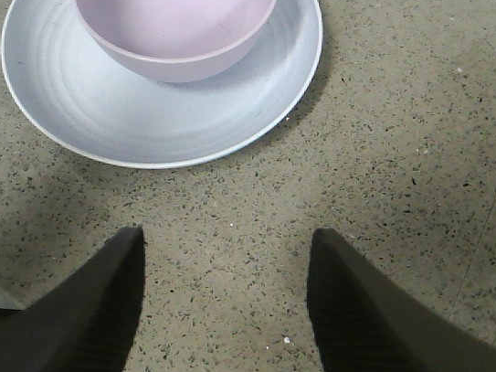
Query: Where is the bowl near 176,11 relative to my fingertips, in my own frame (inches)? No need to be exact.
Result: 1 inch to the left; 2 inches up; 10 inches forward
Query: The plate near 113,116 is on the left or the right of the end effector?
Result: Left
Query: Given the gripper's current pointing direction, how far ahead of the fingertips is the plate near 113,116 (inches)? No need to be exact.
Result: 7 inches
